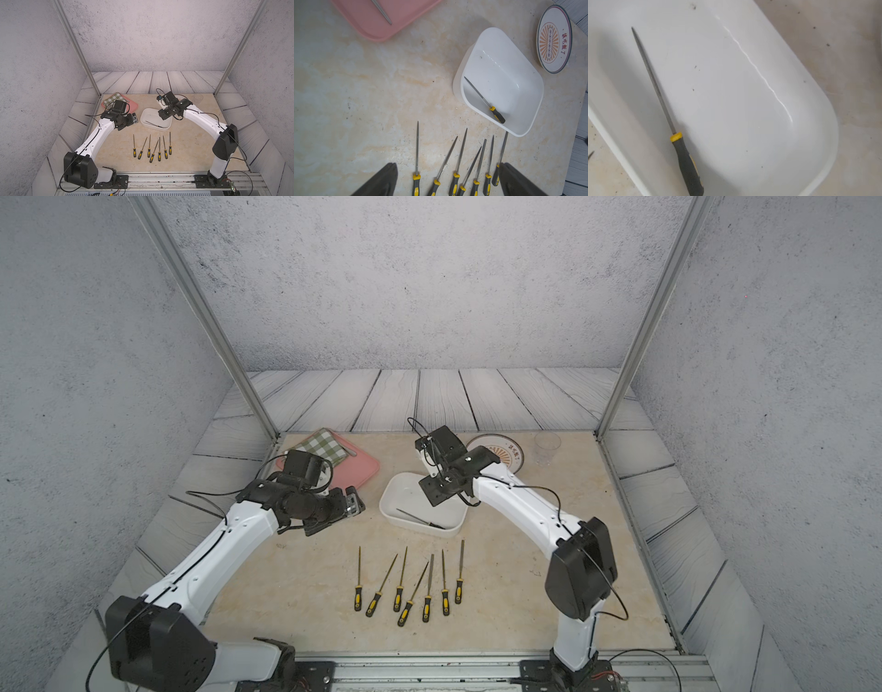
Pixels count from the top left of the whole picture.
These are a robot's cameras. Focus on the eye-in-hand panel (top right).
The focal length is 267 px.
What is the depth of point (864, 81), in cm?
28.7
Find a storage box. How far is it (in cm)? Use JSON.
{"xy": [725, 81], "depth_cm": 27.8}
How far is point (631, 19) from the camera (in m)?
0.28
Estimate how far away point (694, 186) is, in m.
0.25
